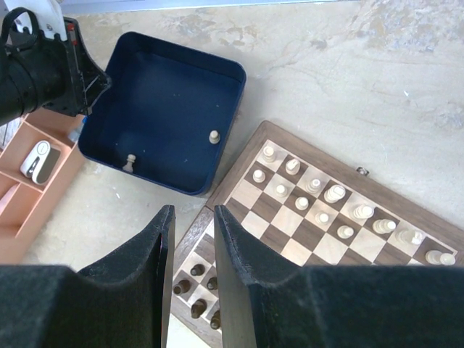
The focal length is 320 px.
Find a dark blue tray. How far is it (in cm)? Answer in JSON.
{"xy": [171, 99], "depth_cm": 47.8}
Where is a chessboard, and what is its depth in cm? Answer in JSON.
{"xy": [299, 202], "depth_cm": 38.5}
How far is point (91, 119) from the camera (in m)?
0.458
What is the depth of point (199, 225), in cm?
42.8
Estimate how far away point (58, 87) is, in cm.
32.1
